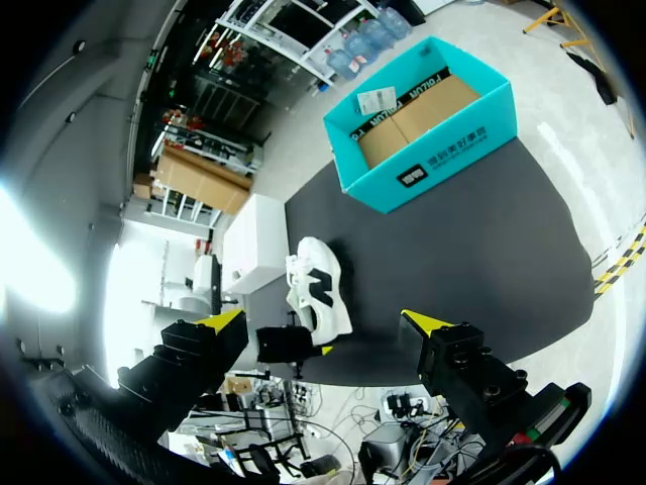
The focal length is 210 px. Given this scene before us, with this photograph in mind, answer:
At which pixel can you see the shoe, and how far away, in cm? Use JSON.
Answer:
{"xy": [318, 284], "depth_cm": 49.5}

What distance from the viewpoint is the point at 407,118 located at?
500 millimetres

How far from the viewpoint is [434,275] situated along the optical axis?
395 millimetres

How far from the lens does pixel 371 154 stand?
1.880 feet

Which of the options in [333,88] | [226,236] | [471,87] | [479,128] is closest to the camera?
[479,128]

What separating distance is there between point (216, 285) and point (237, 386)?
1633mm

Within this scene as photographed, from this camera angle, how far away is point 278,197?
2.665 m

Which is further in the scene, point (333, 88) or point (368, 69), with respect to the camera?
point (333, 88)

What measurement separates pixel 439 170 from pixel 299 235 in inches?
20.64

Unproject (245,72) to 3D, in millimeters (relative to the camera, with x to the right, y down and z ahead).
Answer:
(-1387, -2922, 2739)

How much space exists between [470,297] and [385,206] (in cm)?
28.0

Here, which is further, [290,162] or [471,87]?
[290,162]

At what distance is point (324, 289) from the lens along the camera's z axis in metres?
0.491

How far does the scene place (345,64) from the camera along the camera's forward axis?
1848 mm

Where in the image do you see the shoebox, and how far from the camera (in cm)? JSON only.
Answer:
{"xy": [424, 121], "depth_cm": 45.8}

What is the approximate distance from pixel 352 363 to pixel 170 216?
5.580 metres

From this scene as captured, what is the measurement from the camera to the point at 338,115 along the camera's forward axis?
53.4 cm

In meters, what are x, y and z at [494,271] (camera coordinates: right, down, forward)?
(0.315, 0.062, 0.302)

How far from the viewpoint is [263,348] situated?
32.1 centimetres
